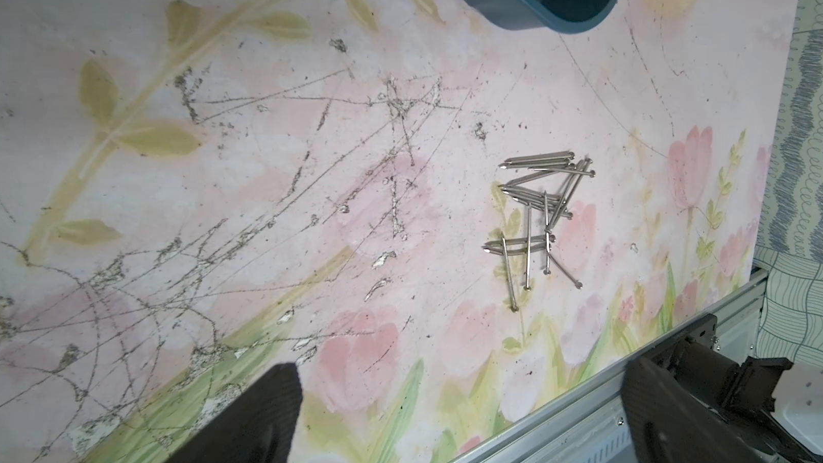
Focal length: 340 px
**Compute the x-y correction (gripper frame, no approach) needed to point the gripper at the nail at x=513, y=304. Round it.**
Shift 5 cm to the right and 14 cm down.

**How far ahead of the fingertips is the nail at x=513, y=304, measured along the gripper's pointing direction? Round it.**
16 cm.

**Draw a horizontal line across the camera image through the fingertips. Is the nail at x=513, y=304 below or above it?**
The nail at x=513, y=304 appears above the fingertips in the camera image.

